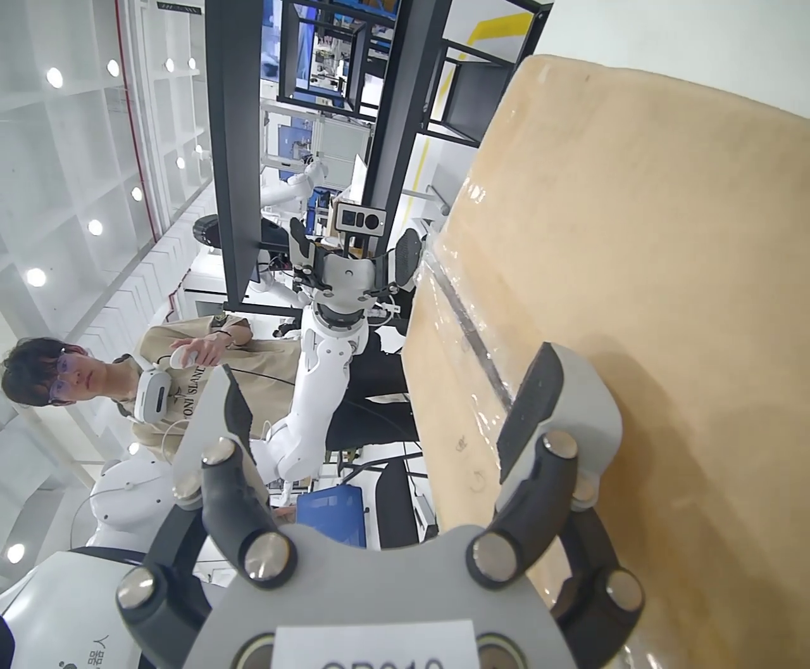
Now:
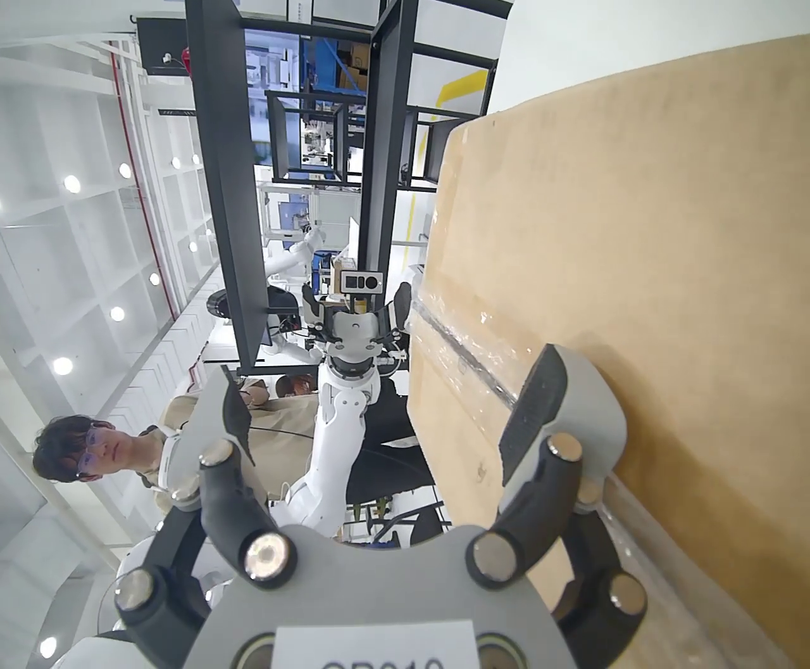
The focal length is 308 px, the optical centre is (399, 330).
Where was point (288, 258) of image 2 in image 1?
[285, 190]
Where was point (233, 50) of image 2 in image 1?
out of view
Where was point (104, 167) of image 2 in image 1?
[90, 62]
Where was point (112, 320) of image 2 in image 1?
[89, 233]
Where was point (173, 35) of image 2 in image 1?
out of view
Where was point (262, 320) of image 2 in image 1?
[253, 255]
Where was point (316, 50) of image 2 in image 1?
out of view
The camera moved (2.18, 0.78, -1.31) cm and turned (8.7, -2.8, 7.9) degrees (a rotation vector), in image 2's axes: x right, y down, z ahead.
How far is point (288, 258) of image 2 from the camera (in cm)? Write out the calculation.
In image 1: (285, 190)
Lens distortion: small
Without the rotation = (285, 190) rotated by (-8.7, 2.8, -7.9) degrees = (293, 259)
Parallax in x = 293 - 288 = 5 px, too small to triangulate
Estimated depth ≈ 153.3 cm
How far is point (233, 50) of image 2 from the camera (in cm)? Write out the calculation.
In image 1: out of view, so can't triangulate
Estimated depth ≈ 58.1 cm
